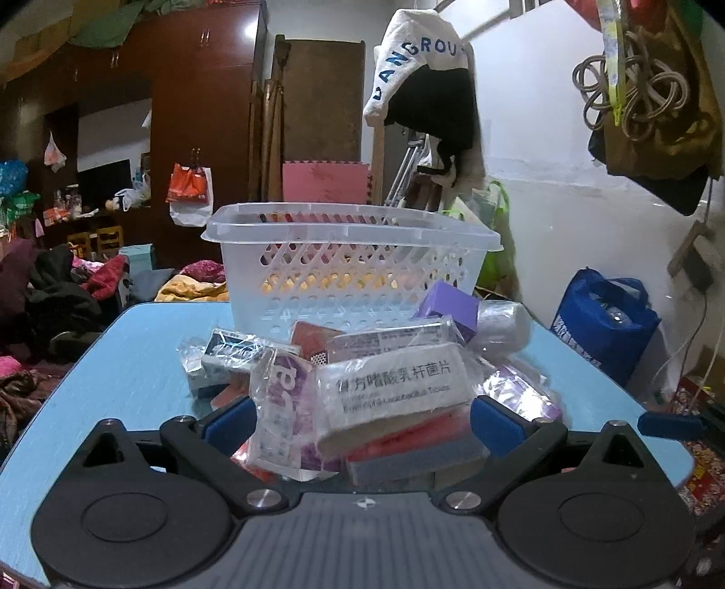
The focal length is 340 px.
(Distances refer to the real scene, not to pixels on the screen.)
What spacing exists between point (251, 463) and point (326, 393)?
48 mm

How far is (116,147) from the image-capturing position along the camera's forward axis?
208.3 cm

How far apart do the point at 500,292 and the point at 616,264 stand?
477 mm

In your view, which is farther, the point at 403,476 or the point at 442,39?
the point at 442,39

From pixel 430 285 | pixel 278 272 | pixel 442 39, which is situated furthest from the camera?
pixel 442 39

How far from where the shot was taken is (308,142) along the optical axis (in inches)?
98.71

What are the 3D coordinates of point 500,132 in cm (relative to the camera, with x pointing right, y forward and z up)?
(51.2, 103.4, 70.2)

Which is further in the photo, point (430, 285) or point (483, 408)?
point (430, 285)

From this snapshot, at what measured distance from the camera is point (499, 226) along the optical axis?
1129 mm

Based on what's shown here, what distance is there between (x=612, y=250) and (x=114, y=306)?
136.3cm

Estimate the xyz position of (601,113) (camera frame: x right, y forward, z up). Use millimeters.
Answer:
(431, 404, 378)

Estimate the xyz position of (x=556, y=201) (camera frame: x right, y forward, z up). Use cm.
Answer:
(56.3, 82.2, 35.2)

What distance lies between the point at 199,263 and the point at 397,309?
3.722 feet

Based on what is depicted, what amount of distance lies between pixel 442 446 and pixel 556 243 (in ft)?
3.036

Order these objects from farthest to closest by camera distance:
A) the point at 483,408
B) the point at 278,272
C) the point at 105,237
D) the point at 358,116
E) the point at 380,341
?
the point at 358,116
the point at 105,237
the point at 278,272
the point at 380,341
the point at 483,408

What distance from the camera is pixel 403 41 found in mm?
957

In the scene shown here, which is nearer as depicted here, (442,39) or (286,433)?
(286,433)

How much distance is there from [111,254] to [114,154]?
100.0 cm

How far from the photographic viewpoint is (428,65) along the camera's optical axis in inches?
41.76

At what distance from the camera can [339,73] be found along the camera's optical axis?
228.9 cm

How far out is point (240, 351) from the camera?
212 mm

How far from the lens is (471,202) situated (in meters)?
1.133

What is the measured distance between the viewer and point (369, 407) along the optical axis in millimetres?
138
